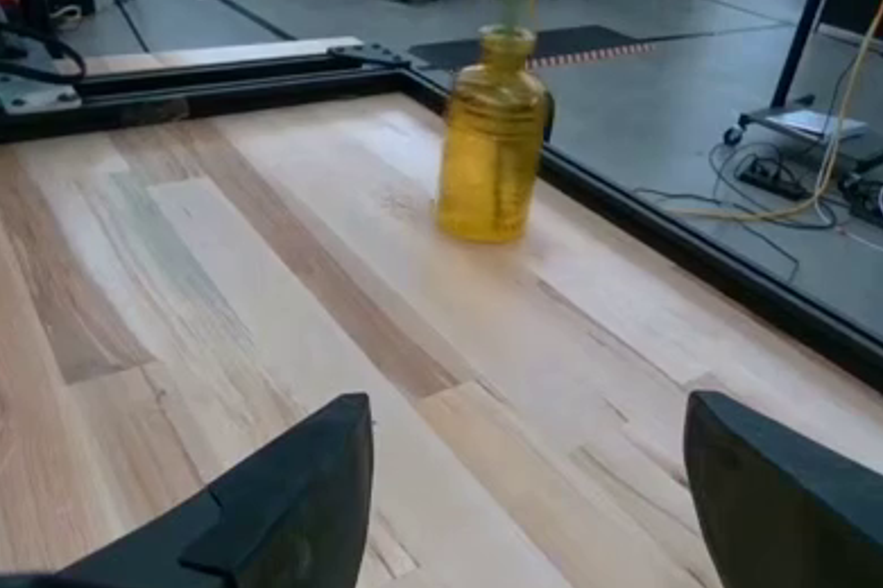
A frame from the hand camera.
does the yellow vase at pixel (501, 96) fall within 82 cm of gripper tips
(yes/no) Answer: yes
